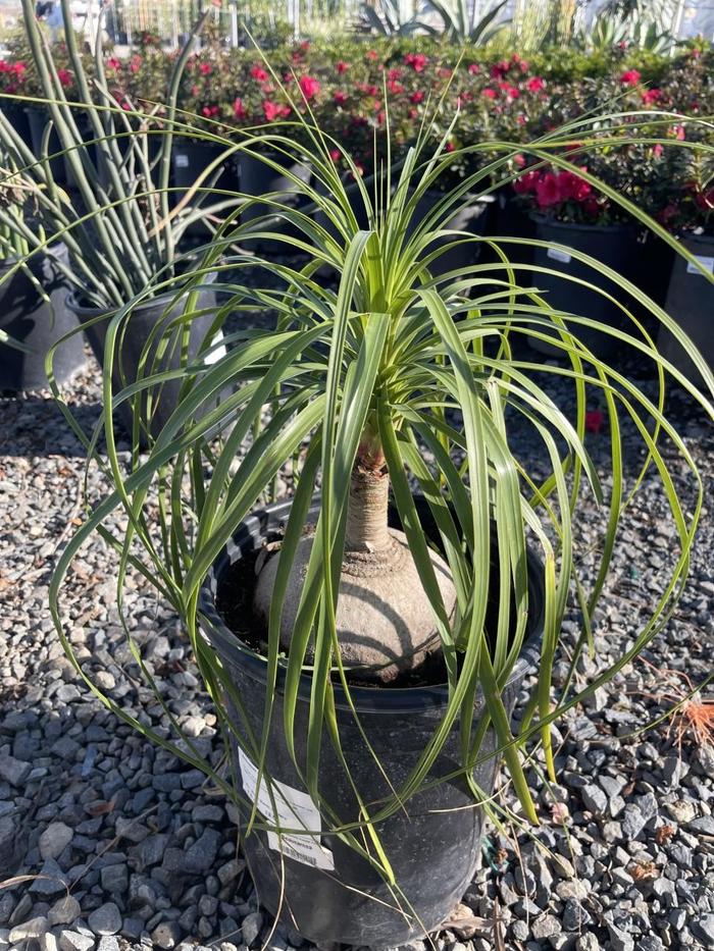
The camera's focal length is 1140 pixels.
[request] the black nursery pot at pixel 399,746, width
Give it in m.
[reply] 0.240
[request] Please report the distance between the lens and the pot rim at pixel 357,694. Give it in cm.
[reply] 85.2
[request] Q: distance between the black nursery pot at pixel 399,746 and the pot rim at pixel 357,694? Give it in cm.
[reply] 6.8
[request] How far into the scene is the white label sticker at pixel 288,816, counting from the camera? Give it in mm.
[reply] 929
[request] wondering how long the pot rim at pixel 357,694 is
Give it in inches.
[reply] 10.0
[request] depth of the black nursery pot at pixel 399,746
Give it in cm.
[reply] 88.8
